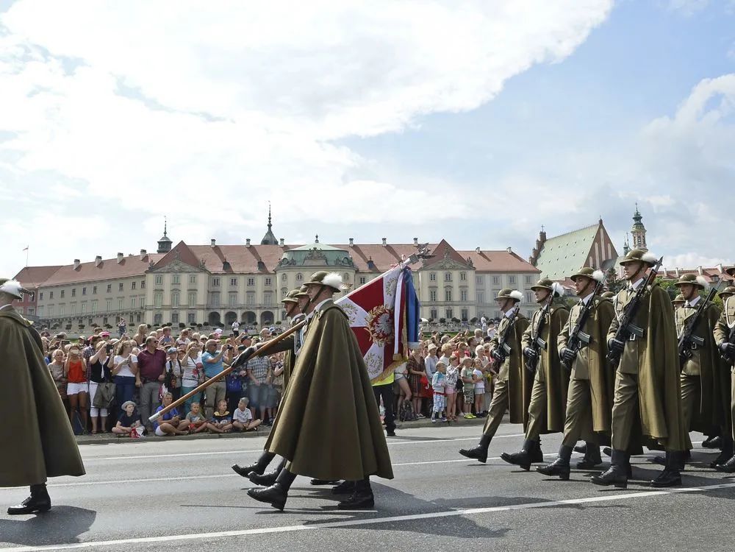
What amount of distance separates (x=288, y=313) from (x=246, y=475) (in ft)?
7.68

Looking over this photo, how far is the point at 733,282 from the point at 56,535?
9174 millimetres

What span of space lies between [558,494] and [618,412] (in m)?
1.21

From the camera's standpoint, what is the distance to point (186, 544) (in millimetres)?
5164

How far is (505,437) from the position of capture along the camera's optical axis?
12.4 meters

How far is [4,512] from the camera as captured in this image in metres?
6.63

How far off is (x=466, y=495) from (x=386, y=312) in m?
6.01

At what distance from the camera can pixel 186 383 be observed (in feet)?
50.6

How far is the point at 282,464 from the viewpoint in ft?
22.6

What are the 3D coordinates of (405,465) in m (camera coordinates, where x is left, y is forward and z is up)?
(-0.50, 9.16, -2.49)

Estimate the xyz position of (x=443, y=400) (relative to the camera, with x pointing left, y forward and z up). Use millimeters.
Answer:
(-1788, 16328, -2911)

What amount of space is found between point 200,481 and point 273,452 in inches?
90.6

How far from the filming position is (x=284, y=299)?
928cm

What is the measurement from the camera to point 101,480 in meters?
8.48

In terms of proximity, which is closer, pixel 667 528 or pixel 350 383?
pixel 667 528

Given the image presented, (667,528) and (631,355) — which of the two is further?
(631,355)

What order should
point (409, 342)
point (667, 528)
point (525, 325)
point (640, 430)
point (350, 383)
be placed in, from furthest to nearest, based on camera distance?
point (409, 342) → point (525, 325) → point (640, 430) → point (350, 383) → point (667, 528)

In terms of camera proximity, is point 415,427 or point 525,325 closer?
point 525,325

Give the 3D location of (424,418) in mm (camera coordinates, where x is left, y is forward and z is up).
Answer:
(-1407, 17156, -3512)

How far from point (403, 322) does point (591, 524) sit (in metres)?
7.34

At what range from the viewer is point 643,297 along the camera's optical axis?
7.76m

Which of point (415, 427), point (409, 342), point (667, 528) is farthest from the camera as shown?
point (415, 427)

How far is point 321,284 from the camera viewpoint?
7000 millimetres
